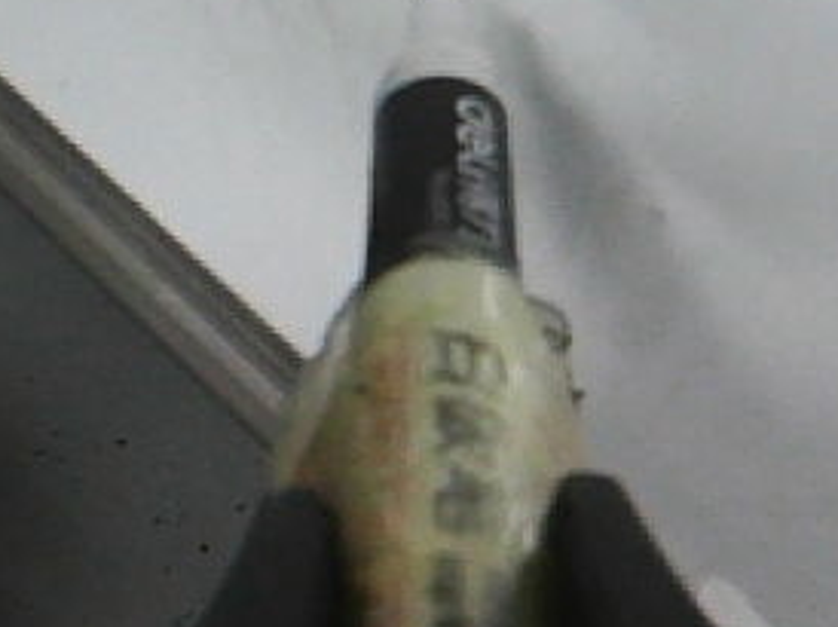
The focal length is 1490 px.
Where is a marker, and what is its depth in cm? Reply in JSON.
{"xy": [435, 429], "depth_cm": 11.3}
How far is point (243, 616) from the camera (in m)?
0.09
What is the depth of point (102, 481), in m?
1.16
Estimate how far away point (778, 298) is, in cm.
19.7
